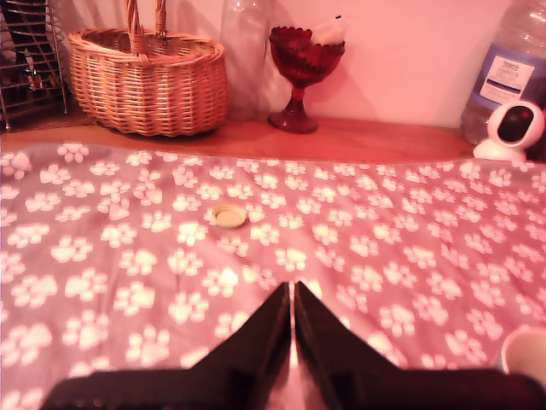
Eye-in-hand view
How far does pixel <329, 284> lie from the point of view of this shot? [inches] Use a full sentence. From where the picture was taken, pixel <329, 284> is about 14.2 in away.
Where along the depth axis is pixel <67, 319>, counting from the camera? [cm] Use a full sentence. The estimated depth of pixel <67, 319> from the camera is 29.1 cm.
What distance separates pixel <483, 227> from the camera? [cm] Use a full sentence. The distance from the camera to pixel <483, 227> is 49.3 cm.
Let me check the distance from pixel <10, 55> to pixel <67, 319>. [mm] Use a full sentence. The Euclidean distance from pixel <10, 55> to pixel <67, 319> measures 437 mm.
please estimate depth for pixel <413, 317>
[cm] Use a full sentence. The distance between the lens and pixel <413, 317> is 34.6 cm.
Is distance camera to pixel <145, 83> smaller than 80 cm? yes
